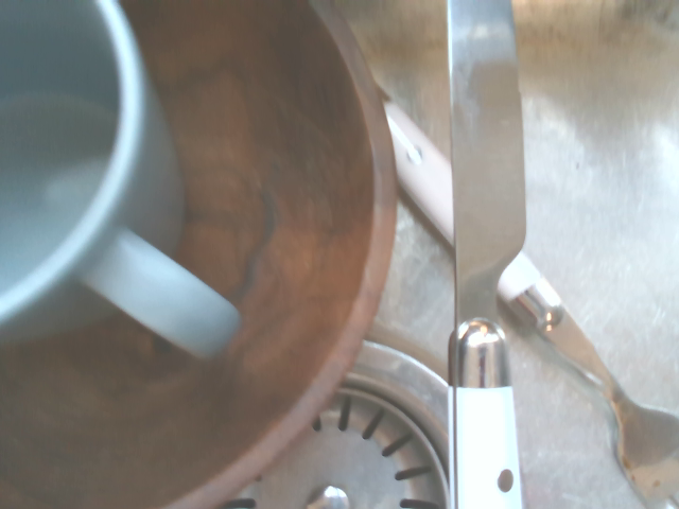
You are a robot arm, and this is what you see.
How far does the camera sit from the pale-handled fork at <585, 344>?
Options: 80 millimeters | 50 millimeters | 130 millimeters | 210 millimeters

210 millimeters

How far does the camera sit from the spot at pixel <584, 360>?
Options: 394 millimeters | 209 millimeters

209 millimeters

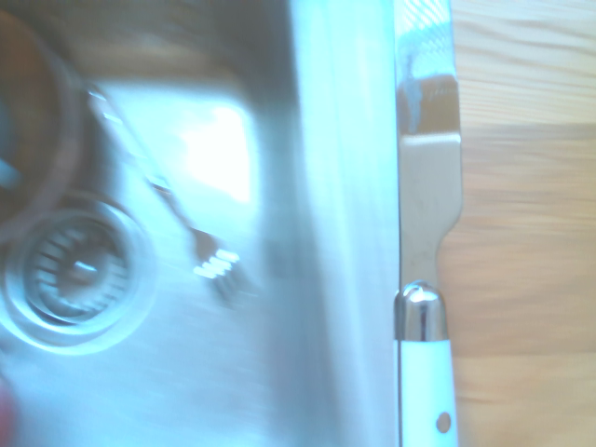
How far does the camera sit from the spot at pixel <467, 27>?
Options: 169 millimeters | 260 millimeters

260 millimeters

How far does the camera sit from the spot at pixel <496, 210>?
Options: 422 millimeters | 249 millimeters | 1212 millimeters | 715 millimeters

249 millimeters

